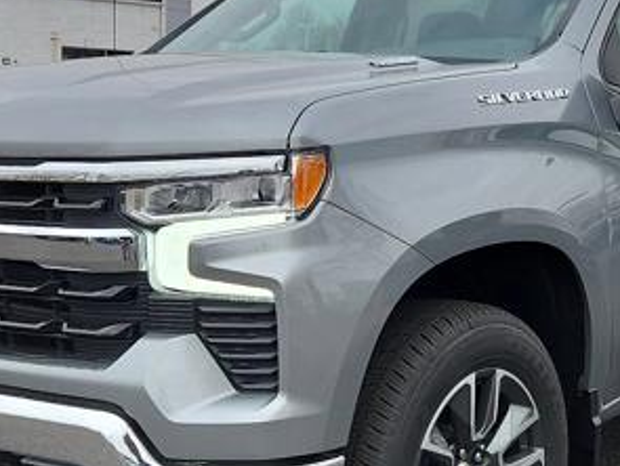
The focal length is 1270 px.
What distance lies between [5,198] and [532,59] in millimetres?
1443

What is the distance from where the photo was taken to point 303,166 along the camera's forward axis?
2629 millimetres

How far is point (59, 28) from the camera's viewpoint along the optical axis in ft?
136

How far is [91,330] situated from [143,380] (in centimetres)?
18

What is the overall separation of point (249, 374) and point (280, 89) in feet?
2.17

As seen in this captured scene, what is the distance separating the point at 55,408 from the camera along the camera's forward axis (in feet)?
8.60

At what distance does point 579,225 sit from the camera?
3.29 metres

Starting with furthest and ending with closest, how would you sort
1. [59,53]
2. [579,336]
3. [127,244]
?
[59,53]
[579,336]
[127,244]

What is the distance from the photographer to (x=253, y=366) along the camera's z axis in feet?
8.45

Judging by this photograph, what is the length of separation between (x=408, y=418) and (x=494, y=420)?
39cm

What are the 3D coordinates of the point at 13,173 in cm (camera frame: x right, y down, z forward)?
(-61, -12, 268)

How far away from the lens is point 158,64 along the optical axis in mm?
3466

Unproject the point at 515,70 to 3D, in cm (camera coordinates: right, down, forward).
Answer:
(53, -42, 327)

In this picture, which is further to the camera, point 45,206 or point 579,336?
point 579,336

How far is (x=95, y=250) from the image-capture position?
2584mm

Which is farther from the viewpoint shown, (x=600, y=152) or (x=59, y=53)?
(x=59, y=53)

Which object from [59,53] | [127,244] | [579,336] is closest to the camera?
[127,244]

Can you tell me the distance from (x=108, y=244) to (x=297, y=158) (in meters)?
0.42

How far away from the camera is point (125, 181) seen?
2588 mm

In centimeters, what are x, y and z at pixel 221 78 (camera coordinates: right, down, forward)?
(-20, -36, 297)

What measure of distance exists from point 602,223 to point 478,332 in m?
0.61

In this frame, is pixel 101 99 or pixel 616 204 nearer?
pixel 101 99

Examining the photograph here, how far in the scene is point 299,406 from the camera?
8.48 feet
